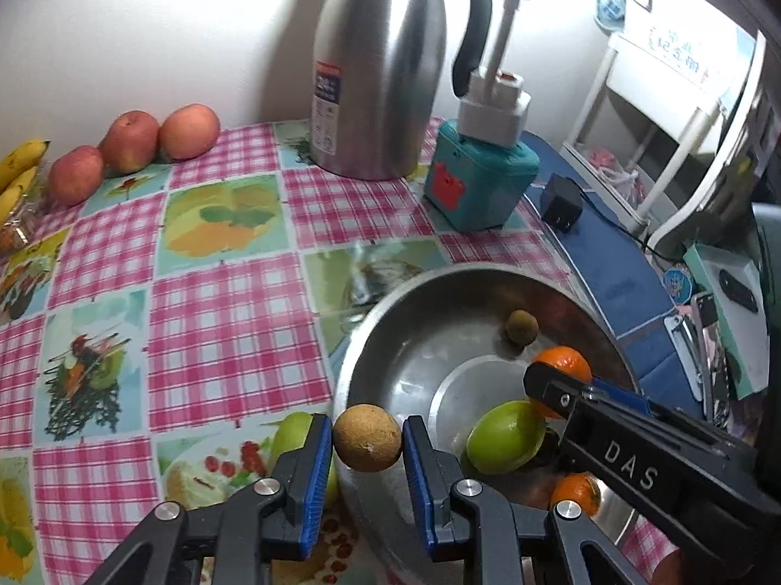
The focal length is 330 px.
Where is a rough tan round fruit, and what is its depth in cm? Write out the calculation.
Location: (367, 438)
Edges: (366, 403), (369, 473)
Apparent size = √((369 - 366)² + (473 - 403)²) = 70 px
Actual size ≈ 2.6 cm
Distance = focal length × actual size / apparent size = 330 × 2.6 / 70 = 12.3 cm
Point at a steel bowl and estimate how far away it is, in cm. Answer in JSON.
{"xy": [401, 334], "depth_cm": 21.4}
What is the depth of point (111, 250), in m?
0.236
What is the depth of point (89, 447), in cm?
16.1
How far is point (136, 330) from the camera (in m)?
0.206
